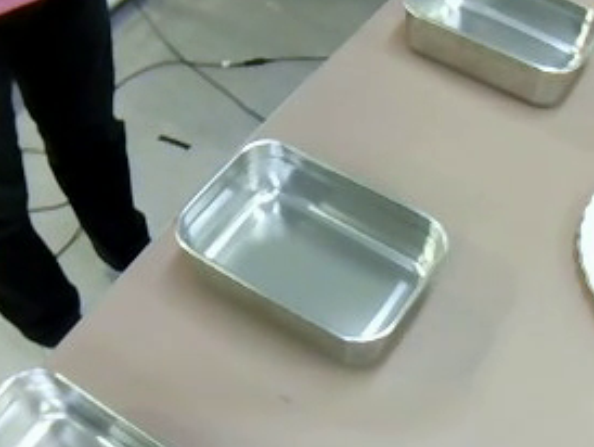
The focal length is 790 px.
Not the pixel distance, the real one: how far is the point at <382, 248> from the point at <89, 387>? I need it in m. 0.250 metres
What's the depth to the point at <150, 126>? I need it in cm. 195.9 centimetres
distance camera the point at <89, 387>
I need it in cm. 55.7 centimetres
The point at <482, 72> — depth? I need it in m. 0.750 metres
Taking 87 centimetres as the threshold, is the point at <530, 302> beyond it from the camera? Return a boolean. false
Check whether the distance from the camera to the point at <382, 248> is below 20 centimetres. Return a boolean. false
